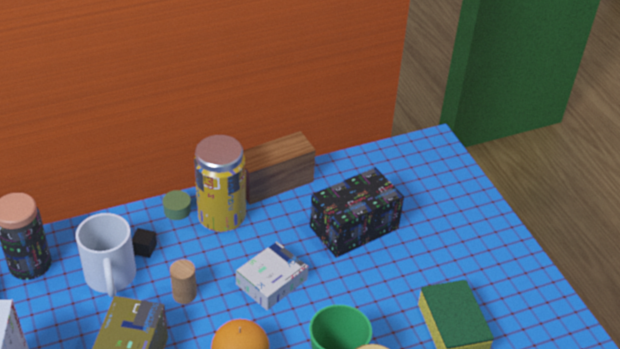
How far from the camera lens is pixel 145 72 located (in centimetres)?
145.0

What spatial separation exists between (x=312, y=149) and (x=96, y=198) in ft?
1.507

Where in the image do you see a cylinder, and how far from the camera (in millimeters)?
[176, 205], 1332 millimeters

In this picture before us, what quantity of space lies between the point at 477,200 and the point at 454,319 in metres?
0.272

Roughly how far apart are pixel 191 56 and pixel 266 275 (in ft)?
1.410

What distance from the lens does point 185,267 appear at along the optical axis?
1.204 m

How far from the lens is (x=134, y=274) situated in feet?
4.122

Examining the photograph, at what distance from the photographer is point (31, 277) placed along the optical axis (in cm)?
123.7

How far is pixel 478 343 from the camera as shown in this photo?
116.3 centimetres

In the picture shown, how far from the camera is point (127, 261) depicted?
1219 millimetres

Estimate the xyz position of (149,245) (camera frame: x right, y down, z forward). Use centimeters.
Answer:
(-23.1, 10.2, 127.0)

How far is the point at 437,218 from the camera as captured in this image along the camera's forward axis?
1366 mm

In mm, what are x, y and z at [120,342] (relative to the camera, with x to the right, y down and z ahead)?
(-234, 208, 1090)

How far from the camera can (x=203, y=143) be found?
126.1 centimetres
